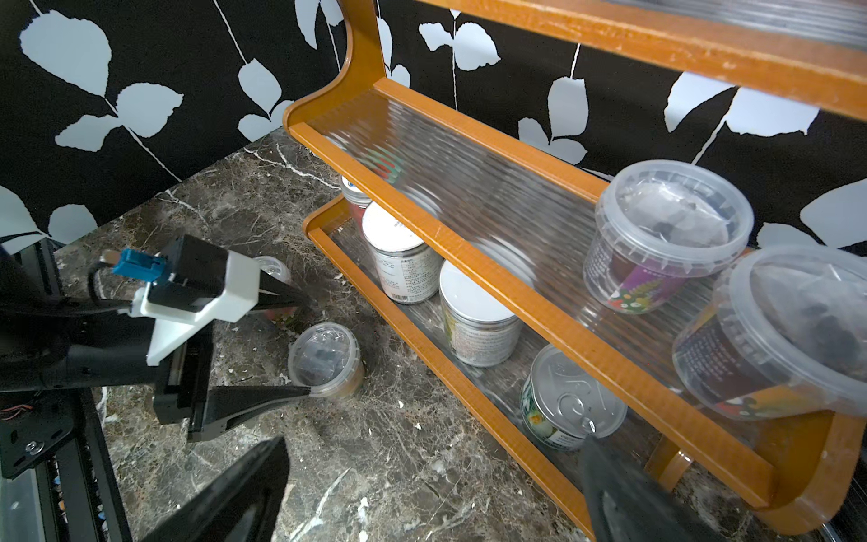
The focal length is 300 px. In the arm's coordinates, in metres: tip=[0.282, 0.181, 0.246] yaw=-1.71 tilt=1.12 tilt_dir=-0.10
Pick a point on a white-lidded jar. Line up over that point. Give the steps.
White-lidded jar: at (407, 262)
Spot straight below the gripper: (451, 501)
Gap right in the image ≈ -0.036 m
Gap up in the image ≈ 0.186 m
Image right, in the arm's axes = (cos(yaw), sin(yaw)) = (cos(-1.71), sin(-1.71)) = (-0.139, -0.990)
Image up, in the arm's axes = (-sin(yaw), cos(yaw)) = (0.990, -0.139)
Move = gap right · image right + gap up · image up = -0.036 · (-0.139, -0.990) + 0.186 · (0.990, -0.139) = (0.189, 0.010) m
Target = tip + move = (0.282, 0.181) + (0.189, 0.010) = (0.471, 0.191) m
Length of the move = √(0.189² + 0.010²) = 0.189 m
Lined up to begin with (within 0.02 m)? 0.189 ≥ 0.02, so no
